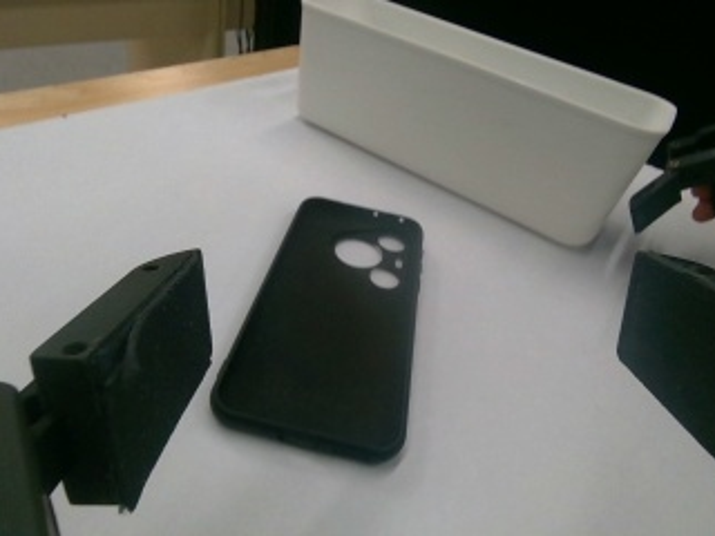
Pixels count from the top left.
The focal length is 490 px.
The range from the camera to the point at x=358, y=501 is 17.6 centimeters.
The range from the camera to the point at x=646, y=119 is 34.3 centimeters.
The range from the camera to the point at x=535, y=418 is 21.9 centimeters.
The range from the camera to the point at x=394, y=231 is 30.6 centimeters.
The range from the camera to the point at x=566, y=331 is 27.1 centimeters.
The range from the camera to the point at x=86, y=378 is 6.2 centimeters.
